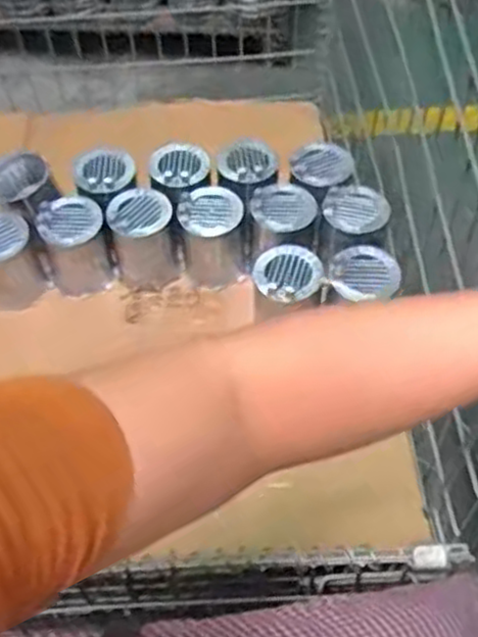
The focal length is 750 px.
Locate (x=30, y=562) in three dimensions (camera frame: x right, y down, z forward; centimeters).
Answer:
(-7.2, 8.4, 25.0)

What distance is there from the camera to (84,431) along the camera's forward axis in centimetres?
27.4

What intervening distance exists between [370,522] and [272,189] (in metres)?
0.46

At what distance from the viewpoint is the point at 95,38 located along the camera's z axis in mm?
1833

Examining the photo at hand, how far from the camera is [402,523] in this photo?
0.97 meters

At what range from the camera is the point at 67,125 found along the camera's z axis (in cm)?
148.8

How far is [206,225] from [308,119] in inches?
21.31

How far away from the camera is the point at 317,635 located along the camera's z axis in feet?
1.88

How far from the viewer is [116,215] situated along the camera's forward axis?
1.01 m

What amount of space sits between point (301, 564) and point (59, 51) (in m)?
1.47

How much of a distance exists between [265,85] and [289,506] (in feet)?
3.86

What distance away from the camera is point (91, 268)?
106.7 cm

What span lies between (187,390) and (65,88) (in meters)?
1.53

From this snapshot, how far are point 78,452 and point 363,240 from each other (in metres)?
0.77

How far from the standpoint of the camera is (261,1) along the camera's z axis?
1.69m

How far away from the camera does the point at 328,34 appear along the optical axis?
1.39 meters

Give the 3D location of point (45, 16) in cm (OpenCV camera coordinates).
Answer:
(-44.0, -68.0, 173.9)

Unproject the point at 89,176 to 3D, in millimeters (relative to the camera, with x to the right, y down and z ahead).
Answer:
(-209, -197, 1056)
